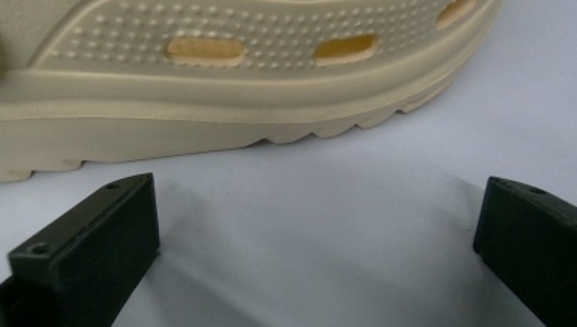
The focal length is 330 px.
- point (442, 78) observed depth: 139 mm
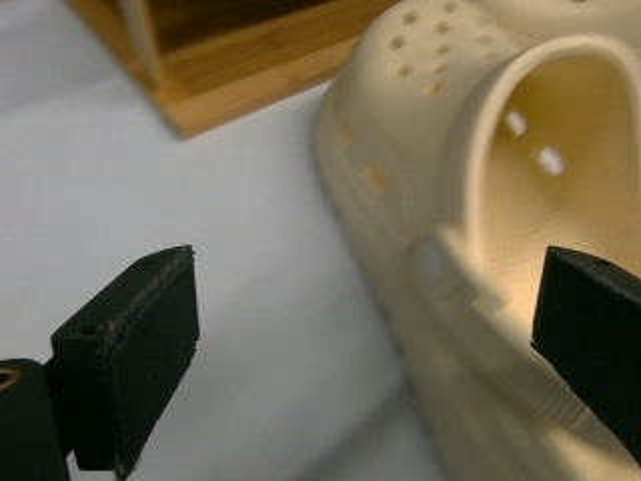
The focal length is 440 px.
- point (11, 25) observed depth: 299 mm
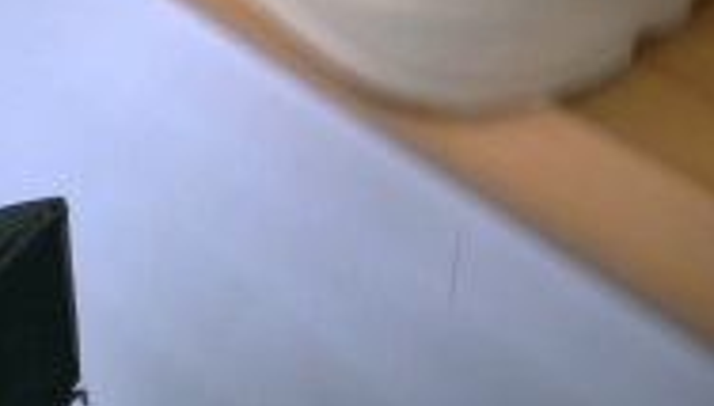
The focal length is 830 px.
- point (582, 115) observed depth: 154 mm
